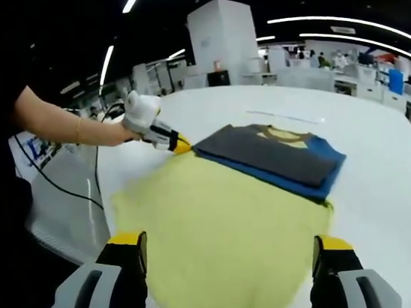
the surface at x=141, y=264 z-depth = 7.1 cm
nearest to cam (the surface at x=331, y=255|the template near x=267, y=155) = the surface at x=331, y=255
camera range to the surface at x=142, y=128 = 31.6 cm
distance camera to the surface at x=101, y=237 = 22.2 cm
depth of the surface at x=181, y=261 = 17.0 cm
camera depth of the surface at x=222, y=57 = 274.1 cm
